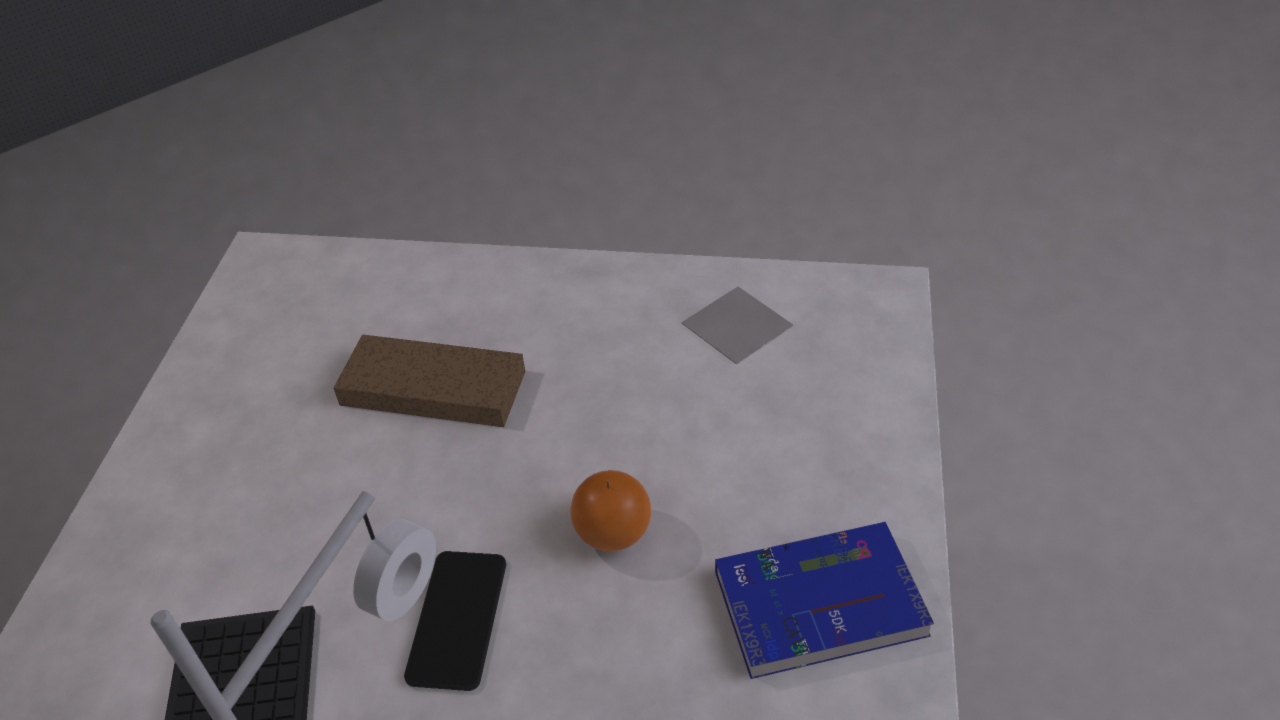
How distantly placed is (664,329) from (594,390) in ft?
0.430

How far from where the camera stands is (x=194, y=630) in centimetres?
112.3

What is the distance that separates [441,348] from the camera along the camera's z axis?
1365mm

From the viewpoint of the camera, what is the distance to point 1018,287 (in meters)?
2.793

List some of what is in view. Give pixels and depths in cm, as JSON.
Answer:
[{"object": "box", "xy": [431, 380], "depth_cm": 132.8}, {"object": "tile", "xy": [737, 324], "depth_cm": 141.5}]

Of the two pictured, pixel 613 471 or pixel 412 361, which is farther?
pixel 412 361

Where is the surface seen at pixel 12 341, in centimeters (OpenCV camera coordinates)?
(-154.7, -4.6, 281.4)

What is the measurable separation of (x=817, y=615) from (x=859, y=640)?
0.151 feet

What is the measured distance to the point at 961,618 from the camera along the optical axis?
2.157m

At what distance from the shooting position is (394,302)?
4.838 feet

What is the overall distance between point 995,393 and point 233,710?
191.2cm

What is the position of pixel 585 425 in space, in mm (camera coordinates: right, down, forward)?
(-63, 75, 1312)

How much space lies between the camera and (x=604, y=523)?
3.730 feet

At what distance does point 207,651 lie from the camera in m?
1.106

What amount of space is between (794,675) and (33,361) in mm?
2348

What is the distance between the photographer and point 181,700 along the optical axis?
107.1 cm

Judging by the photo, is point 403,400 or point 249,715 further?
point 403,400

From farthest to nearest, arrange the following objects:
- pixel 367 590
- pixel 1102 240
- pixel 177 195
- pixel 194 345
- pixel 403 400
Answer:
pixel 177 195 → pixel 1102 240 → pixel 194 345 → pixel 403 400 → pixel 367 590
